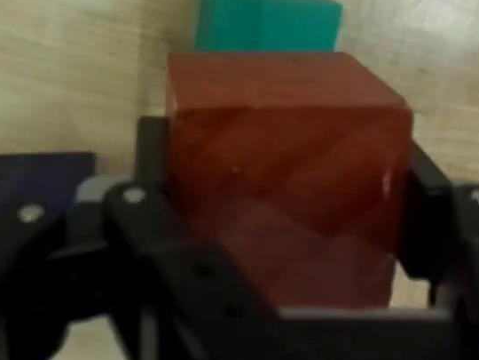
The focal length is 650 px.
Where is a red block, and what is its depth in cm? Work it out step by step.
Location: (285, 151)
Edges: (167, 178), (405, 181)
Size in the image = √((405 − 167)² + (181 − 178)²) = 238 px
Actual size ≈ 5.1 cm
Depth = focal length × actual size ÷ size in the image = 650 × 5.1 ÷ 238 = 13.9 cm
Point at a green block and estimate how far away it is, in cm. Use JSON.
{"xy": [270, 20], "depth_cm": 22.6}
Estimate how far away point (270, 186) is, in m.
0.137
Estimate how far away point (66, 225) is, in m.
0.116
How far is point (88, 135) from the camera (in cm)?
28.4
